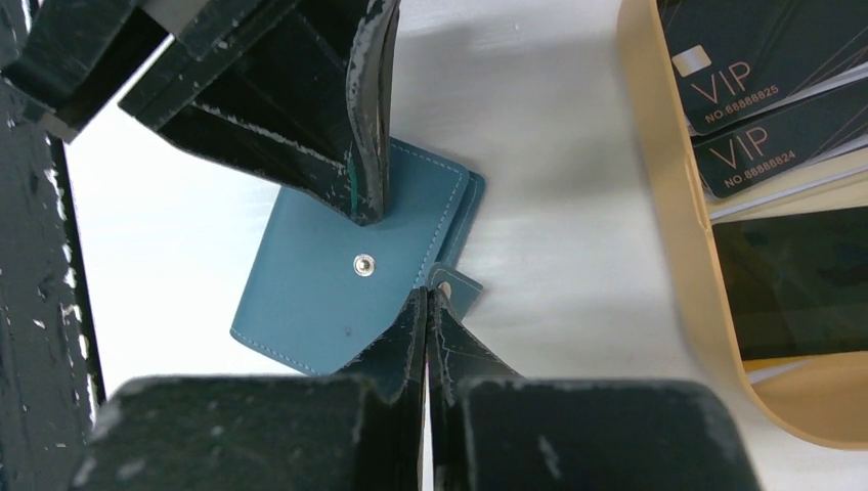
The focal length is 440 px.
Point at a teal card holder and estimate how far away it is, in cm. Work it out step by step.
Location: (339, 270)
Opposite edges: (266, 226), (429, 285)
Apparent span = sqrt((429 - 266)^2 + (285 - 226)^2) = 173 px
Actual span: about 7.2 cm
Depth = focal length * actual span / apparent span = 440 * 7.2 / 173 = 18.3 cm
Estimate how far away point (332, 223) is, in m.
0.18
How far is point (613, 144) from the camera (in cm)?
18.2
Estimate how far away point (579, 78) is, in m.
0.18
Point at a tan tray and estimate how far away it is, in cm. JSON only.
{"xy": [812, 398], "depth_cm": 16.5}
